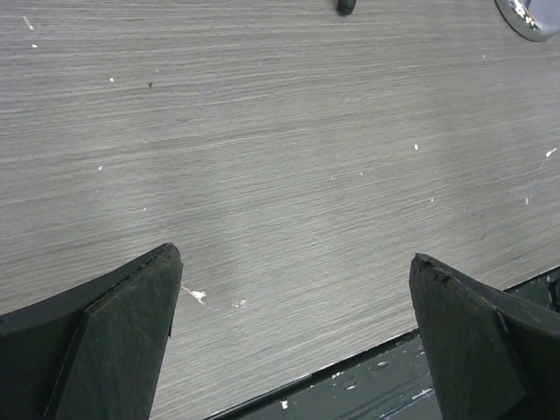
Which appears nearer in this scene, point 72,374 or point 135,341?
point 72,374

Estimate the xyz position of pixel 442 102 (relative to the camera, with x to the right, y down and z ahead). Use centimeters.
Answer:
(19.3, -12.7, 43.5)

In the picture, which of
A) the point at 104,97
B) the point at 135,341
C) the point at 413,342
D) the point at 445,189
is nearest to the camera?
the point at 135,341

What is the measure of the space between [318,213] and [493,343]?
0.288 m

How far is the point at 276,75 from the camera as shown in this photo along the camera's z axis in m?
0.365

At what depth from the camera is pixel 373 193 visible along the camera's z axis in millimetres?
391

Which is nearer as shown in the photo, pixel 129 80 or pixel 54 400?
pixel 54 400

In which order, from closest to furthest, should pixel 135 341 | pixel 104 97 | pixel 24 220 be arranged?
pixel 135 341 < pixel 24 220 < pixel 104 97

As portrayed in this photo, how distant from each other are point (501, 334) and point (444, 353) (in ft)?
0.113

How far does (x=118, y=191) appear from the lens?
1.011 feet

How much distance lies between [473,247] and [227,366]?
1.012 ft

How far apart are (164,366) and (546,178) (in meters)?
0.519

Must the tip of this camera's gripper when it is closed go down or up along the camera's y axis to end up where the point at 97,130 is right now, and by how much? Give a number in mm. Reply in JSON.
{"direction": "up", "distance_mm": 81}

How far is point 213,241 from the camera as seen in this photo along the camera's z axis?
33.0 cm

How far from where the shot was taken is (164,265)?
129 mm

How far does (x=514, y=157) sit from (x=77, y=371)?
531 millimetres

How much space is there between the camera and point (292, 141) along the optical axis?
364 millimetres

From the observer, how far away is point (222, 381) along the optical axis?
0.323 m

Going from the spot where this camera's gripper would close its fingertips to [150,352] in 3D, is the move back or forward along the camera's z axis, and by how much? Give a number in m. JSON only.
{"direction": "back", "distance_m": 0.030}

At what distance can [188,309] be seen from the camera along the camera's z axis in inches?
12.55

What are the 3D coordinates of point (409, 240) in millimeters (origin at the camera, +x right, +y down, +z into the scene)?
(140, 33, 402)

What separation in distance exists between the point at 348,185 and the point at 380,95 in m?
0.109

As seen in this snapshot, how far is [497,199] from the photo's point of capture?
0.454 meters

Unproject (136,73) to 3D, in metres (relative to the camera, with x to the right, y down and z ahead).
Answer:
(-0.118, -0.113, 0.321)

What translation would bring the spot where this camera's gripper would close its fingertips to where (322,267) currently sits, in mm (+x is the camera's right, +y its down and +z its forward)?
(35, 37, 215)

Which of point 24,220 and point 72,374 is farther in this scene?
point 24,220

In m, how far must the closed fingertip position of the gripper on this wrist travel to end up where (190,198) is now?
0.198
